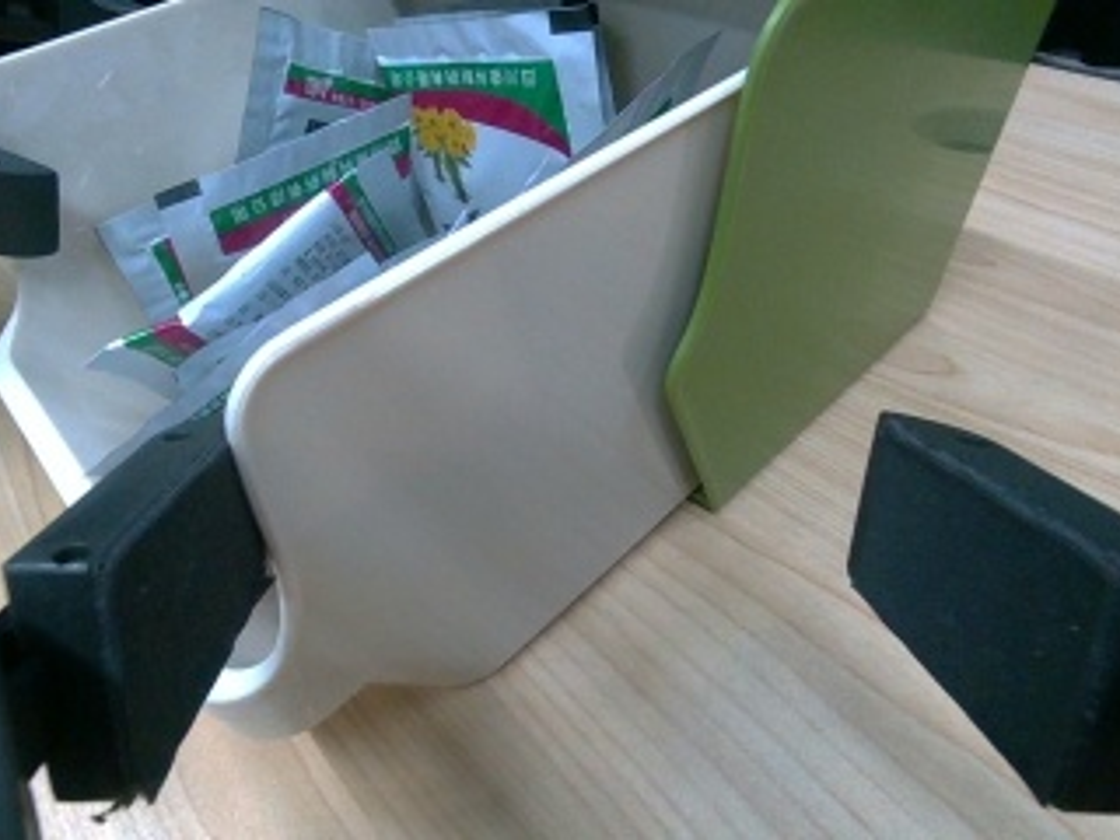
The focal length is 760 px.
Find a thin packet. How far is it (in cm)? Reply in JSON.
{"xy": [316, 71], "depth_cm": 19.3}
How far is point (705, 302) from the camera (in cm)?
13.5
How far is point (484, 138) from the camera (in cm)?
19.0
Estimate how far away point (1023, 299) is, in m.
0.254
